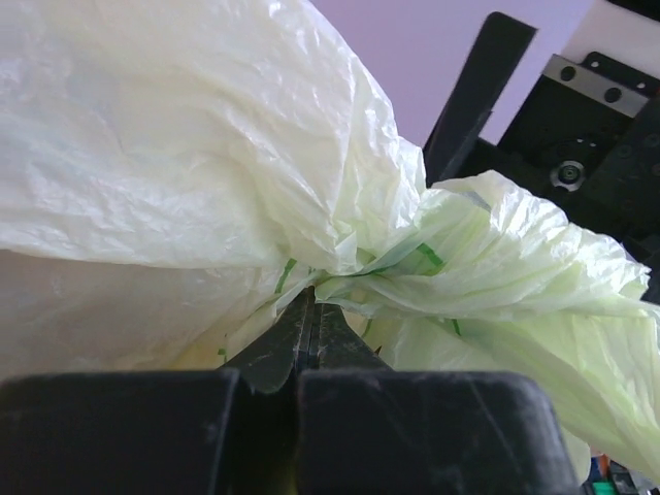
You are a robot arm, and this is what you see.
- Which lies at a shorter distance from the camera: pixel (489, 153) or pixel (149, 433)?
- Pixel (149, 433)
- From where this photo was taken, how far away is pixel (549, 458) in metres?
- 0.030 m
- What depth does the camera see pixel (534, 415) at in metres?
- 0.032 m
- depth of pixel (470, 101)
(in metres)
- 0.172 m
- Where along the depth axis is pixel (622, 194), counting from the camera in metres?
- 0.179 m
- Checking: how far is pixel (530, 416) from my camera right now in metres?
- 0.031 m
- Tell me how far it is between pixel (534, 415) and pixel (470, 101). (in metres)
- 0.166 m
